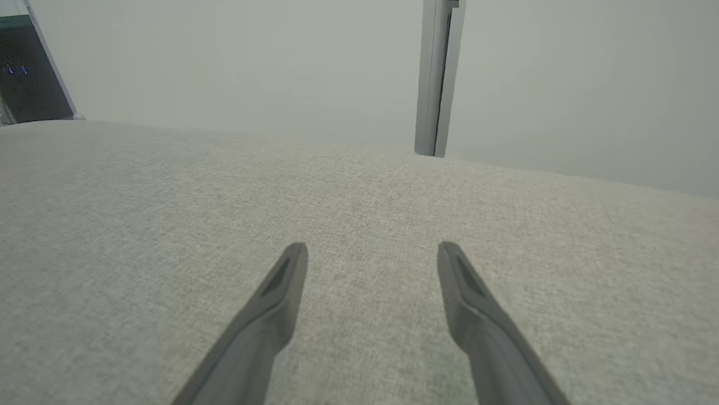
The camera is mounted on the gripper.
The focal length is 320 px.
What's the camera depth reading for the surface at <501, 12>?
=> Approximately 45.7 cm.
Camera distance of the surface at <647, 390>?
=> Approximately 9.2 cm.
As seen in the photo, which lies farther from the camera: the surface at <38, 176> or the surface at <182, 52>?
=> The surface at <182, 52>.
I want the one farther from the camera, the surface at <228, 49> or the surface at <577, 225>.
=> The surface at <228, 49>.
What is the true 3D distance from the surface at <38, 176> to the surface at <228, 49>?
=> Approximately 50.8 cm.
